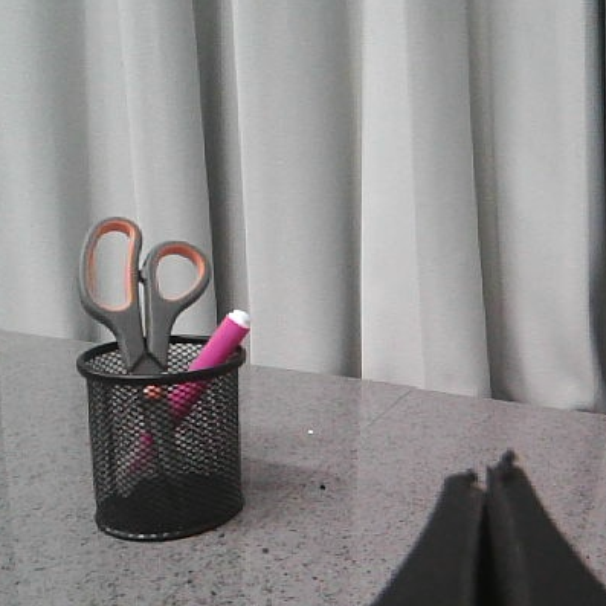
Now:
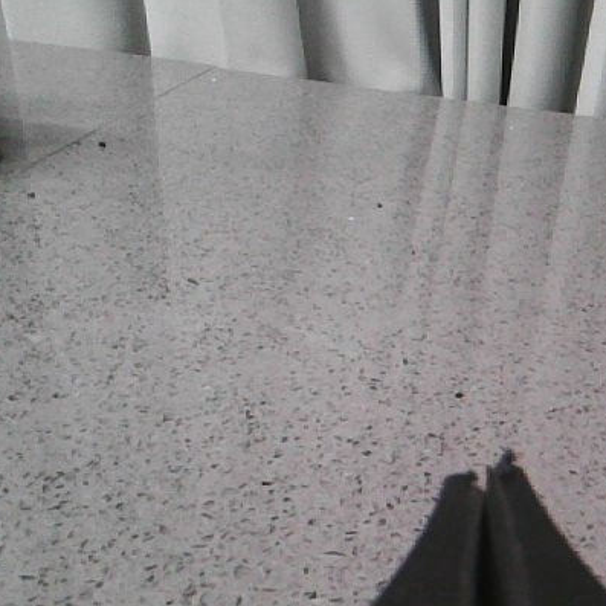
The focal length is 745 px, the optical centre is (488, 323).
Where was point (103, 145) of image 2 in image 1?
[322, 487]
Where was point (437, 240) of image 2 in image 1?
out of view
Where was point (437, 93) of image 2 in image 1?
out of view
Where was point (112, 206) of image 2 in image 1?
[329, 563]
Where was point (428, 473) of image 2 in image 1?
out of view
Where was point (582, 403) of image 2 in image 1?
out of view
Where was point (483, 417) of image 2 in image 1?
out of view
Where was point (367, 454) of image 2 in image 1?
out of view
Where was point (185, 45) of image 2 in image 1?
[391, 369]
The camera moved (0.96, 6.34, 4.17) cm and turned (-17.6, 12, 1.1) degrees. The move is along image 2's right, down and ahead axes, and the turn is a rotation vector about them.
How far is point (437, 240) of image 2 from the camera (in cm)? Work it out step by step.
Same point in image 1: out of view, so can't triangulate
Depth by eye ≈ 37.3 cm
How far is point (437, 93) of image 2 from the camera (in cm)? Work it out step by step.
Same point in image 1: out of view, so can't triangulate
Depth by eye ≈ 67.3 cm
